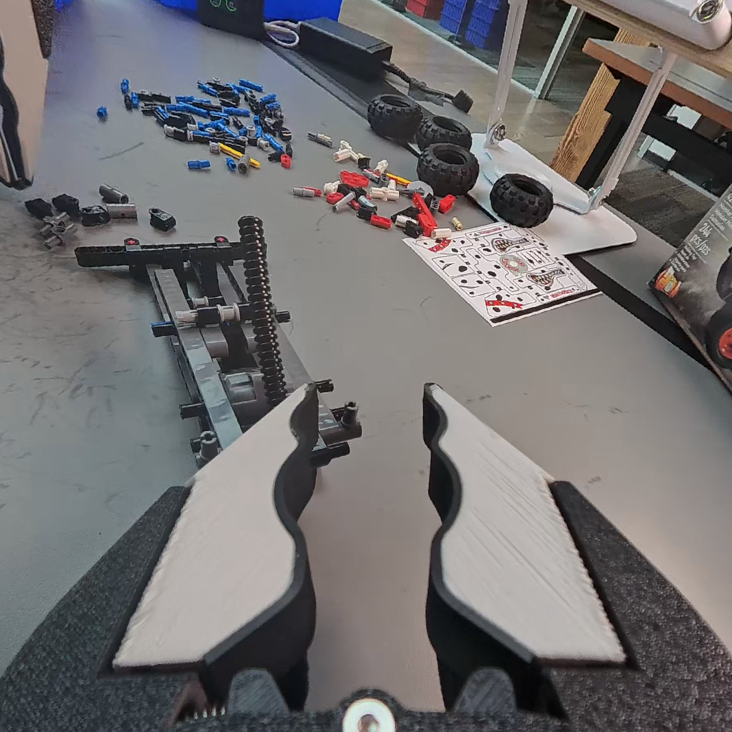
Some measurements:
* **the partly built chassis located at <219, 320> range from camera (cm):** 19
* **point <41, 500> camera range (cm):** 17
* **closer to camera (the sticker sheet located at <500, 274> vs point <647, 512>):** point <647, 512>
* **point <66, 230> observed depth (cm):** 28
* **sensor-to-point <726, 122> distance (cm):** 132
